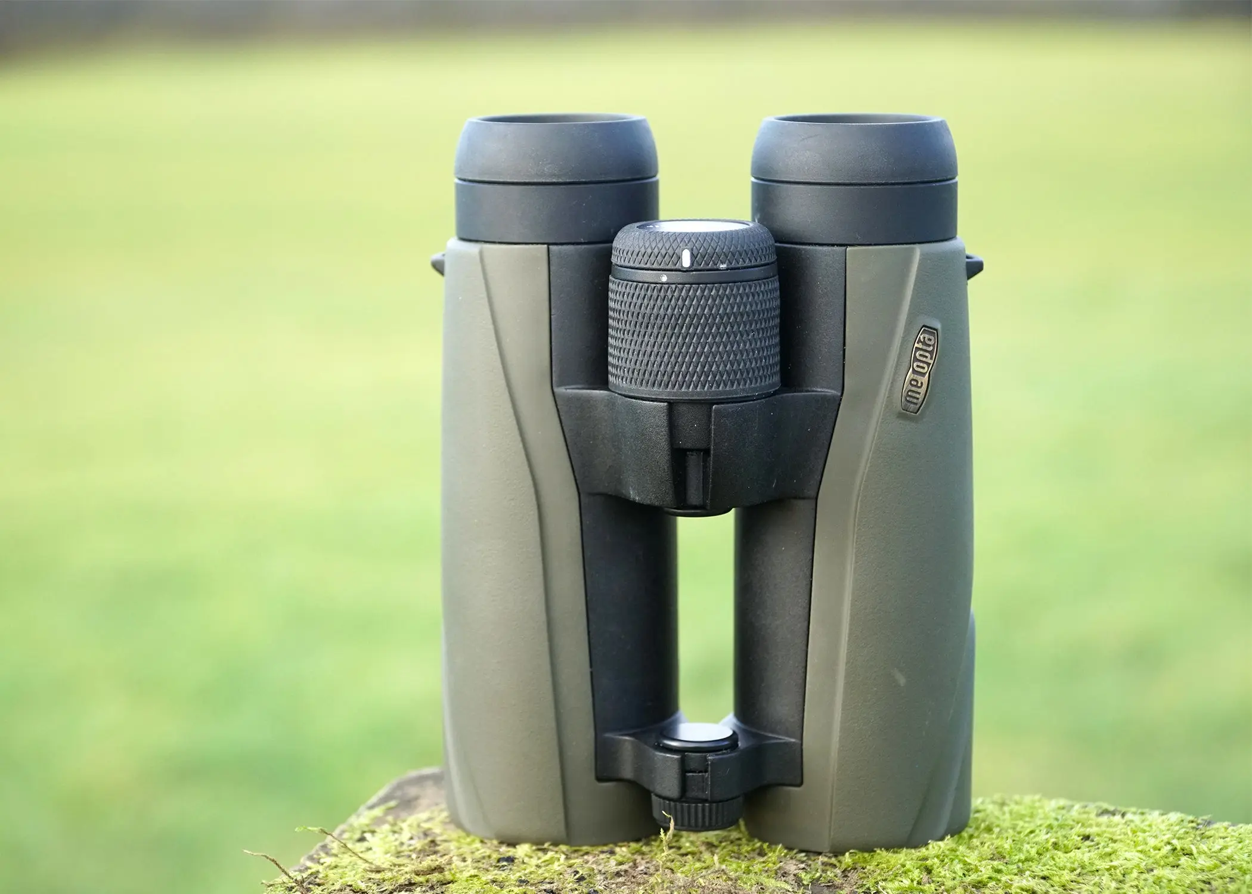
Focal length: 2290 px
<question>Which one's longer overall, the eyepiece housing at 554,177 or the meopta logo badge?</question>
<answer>eyepiece housing</answer>
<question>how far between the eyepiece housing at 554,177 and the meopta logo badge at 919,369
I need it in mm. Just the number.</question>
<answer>87</answer>
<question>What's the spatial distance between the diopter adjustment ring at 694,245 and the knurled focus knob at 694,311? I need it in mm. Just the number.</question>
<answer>13</answer>
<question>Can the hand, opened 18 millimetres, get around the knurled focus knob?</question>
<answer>No</answer>
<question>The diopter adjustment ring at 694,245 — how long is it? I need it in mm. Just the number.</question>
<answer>33</answer>
